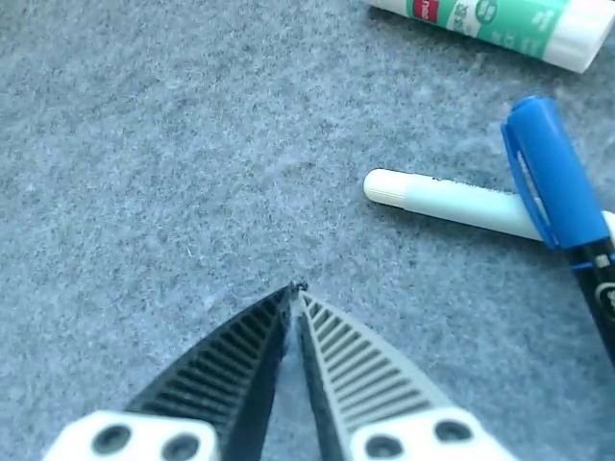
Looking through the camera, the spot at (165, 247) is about 0.179 metres away.
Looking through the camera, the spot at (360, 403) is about 0.087 metres away.
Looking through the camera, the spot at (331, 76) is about 0.168 metres away.
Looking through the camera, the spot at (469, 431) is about 0.075 metres away.
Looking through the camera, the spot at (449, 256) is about 0.140 metres away.
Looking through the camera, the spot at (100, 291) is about 0.187 metres away.
